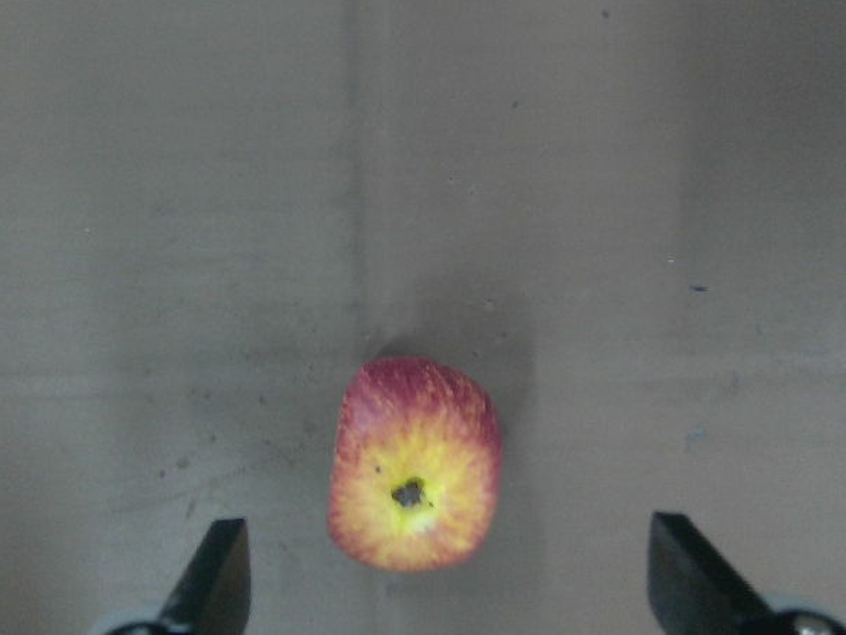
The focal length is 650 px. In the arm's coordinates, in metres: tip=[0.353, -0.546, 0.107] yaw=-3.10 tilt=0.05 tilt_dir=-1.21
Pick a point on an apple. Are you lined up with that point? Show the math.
Apple: at (416, 454)
Spot straight below the gripper: (438, 478)
Gap right in the image ≈ -0.007 m
Gap up in the image ≈ 0.007 m
Image right, in the arm's axes = (cos(yaw), sin(yaw)) = (cos(-3.10), sin(-3.10)) = (-0.999, -0.042)
Image up, in the arm's axes = (-sin(yaw), cos(yaw)) = (0.042, -0.999)
Move = gap right · image right + gap up · image up = -0.007 · (-0.999, -0.042) + 0.007 · (0.042, -0.999) = (0.007, -0.007) m
New position = tip + move = (0.353, -0.546) + (0.007, -0.007) = (0.360, -0.553) m
Distance to move = √(0.007² + (-0.007)²) = 0.010 m
Lined up (within 0.02 m)? 0.010 < 0.02, so yes
